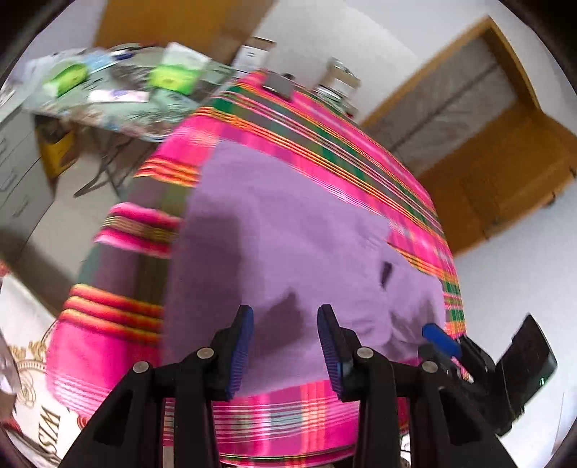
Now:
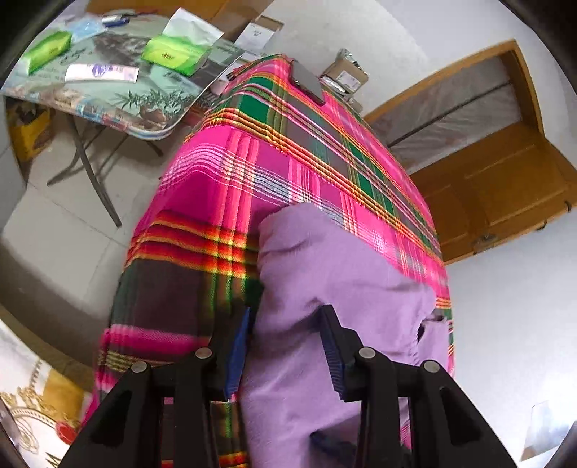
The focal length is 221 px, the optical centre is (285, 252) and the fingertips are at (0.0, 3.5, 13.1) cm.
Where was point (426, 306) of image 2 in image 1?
[372, 227]
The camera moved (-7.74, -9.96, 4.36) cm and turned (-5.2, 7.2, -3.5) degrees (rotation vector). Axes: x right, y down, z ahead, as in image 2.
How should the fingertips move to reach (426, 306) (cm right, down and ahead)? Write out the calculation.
Same point in image 1: (372, 227)
Lens distortion: too large to triangulate
Depth by eye ~ 19.2 cm
Right of the camera ~ 14.6 cm
Down from the camera ~ 5.7 cm
Offset = (right, down, depth) - fingertips = (14.6, 5.7, 19.2) - (0.0, 3.5, 13.1) = (14.6, 2.2, 6.1) cm
Would the fingertips close on that exact spot? no
